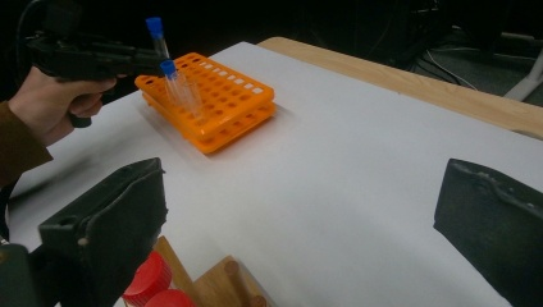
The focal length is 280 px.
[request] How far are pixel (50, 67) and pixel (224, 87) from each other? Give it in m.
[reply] 0.201
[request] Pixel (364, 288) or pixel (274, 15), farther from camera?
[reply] pixel (274, 15)
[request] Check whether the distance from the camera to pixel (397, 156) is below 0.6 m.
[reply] yes
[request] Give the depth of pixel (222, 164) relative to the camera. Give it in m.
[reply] 0.351
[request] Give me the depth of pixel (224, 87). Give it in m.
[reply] 0.405
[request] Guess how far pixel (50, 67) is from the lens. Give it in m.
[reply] 0.287
